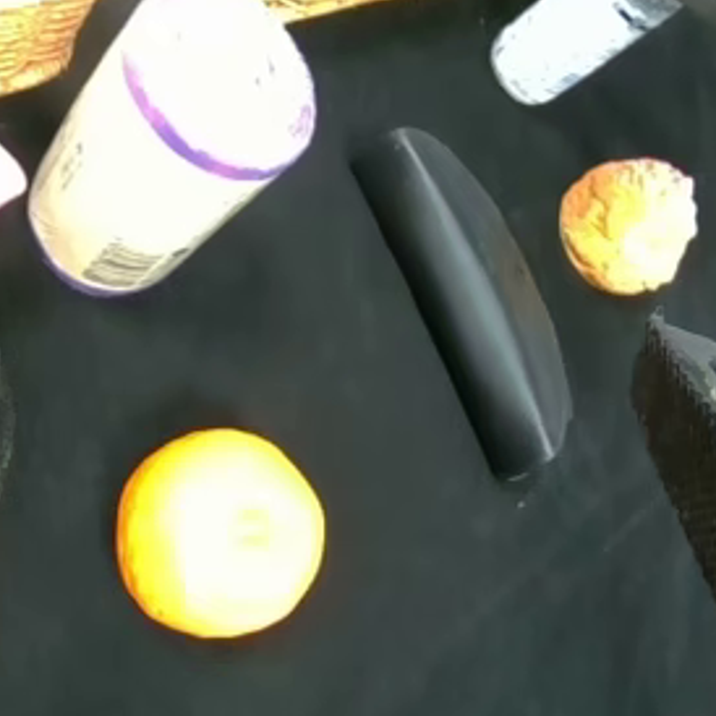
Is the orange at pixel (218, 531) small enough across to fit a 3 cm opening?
no
